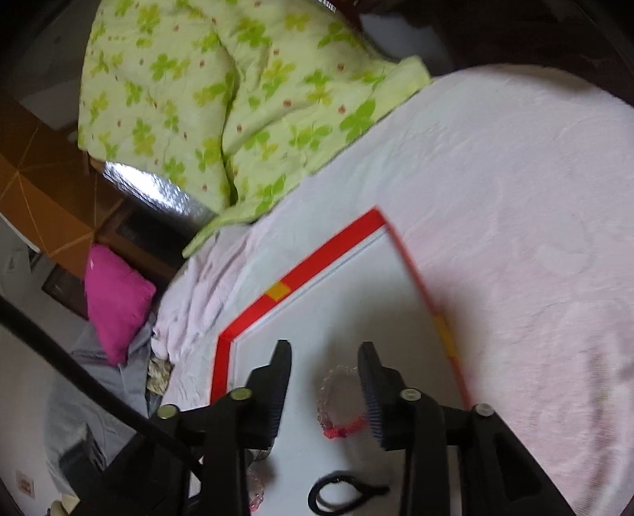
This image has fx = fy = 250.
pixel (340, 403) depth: 15.7 cm
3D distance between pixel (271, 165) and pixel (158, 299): 60.9 cm
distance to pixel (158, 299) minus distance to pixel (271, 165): 15.6 cm
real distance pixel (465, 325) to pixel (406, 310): 4.4 cm
